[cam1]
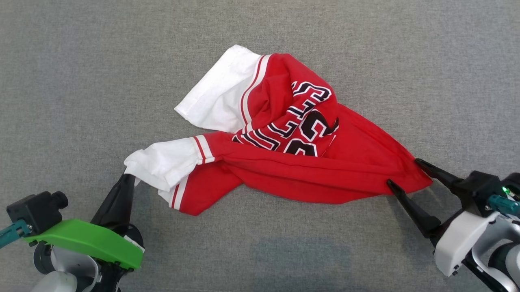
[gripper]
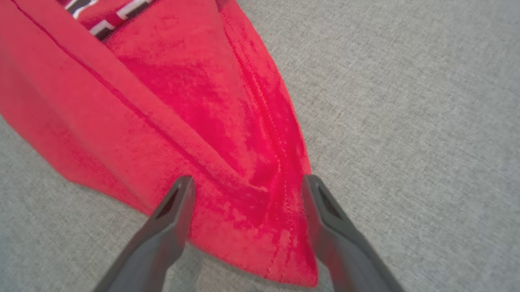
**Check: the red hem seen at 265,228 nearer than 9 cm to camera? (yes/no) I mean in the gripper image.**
No.

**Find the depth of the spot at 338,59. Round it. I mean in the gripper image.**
Approx. 16 cm.

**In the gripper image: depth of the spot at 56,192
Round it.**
Approx. 13 cm.

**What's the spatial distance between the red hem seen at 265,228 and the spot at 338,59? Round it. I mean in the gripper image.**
Approx. 10 cm.

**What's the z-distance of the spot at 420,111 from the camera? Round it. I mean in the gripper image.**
Approx. 15 cm.

